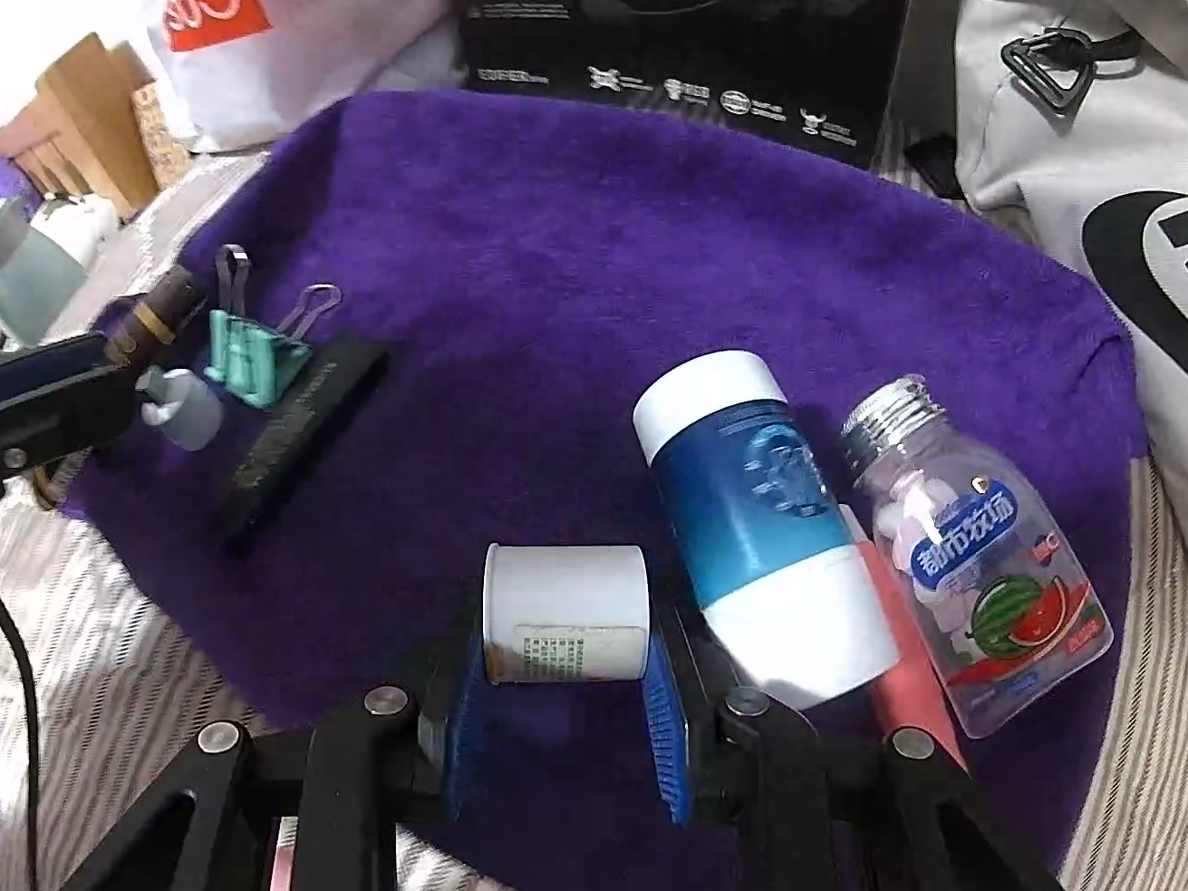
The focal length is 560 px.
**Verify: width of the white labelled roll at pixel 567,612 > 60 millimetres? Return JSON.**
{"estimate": false}

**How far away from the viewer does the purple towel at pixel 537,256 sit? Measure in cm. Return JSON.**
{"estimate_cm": 18.4}

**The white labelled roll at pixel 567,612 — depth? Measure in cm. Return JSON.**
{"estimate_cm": 10.0}

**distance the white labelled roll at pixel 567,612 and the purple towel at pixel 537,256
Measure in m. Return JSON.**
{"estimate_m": 0.129}

